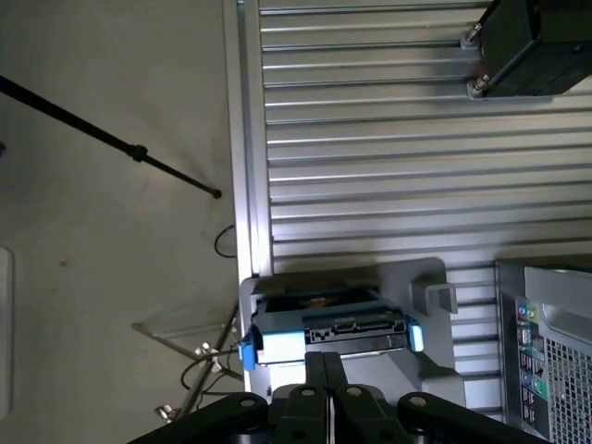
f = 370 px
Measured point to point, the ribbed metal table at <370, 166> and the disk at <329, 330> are 21.0 cm apart.
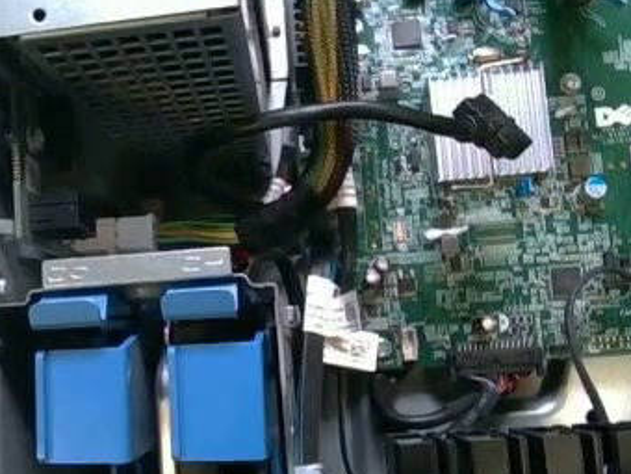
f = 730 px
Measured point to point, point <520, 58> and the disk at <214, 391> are 21.6 cm apart.
